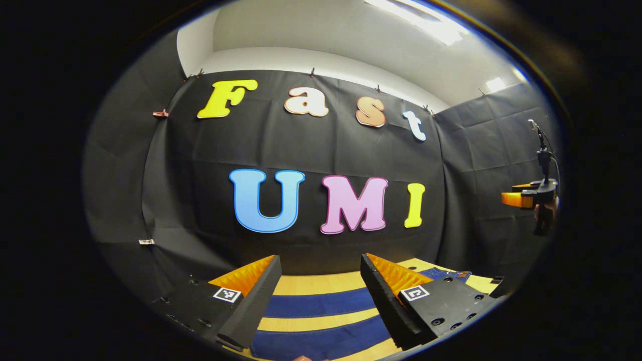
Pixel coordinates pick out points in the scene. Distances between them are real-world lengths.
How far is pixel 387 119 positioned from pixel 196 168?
1101 millimetres

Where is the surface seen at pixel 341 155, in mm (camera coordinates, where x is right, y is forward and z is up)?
(103, 758, 156)

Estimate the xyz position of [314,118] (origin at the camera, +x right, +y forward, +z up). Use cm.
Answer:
(-2.8, 74.9, 37.3)

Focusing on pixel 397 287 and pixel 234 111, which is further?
pixel 234 111

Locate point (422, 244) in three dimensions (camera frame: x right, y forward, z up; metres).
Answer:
(0.661, 0.822, -0.449)

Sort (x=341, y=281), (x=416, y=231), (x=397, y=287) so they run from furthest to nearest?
(x=416, y=231), (x=341, y=281), (x=397, y=287)

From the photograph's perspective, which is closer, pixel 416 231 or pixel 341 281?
pixel 341 281

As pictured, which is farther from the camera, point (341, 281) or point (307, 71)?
point (307, 71)

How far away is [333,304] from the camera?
458 millimetres

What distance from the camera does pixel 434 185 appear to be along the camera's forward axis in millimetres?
846

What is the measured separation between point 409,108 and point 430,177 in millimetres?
543

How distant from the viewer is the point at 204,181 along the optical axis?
649mm

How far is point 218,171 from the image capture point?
26.09 inches

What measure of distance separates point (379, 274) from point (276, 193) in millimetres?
654

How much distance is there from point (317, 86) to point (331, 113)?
22.7 centimetres

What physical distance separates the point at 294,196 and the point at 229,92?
0.792m

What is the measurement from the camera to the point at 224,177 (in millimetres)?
667

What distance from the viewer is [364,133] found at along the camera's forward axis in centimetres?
78.2

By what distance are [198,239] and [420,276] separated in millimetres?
925

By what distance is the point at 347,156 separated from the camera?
761 mm

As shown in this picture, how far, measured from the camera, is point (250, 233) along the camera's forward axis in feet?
2.218

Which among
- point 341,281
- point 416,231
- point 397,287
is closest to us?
point 397,287

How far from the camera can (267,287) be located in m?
0.092
